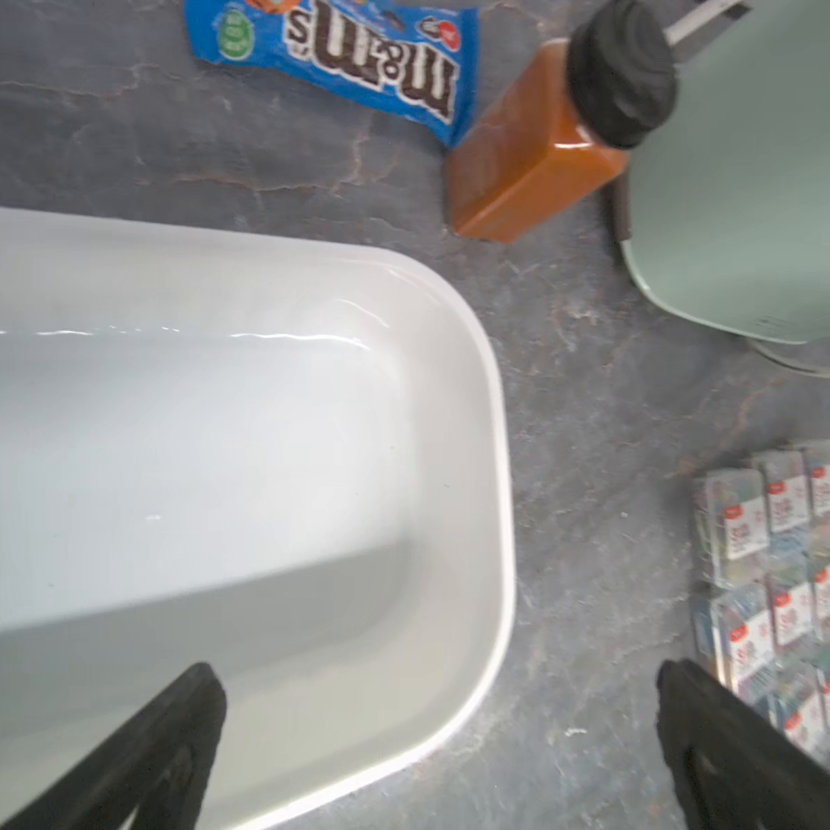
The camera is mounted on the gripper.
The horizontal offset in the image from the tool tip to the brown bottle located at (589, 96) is 0.052 metres to the right.
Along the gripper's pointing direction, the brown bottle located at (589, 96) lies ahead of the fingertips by 0.127 metres.
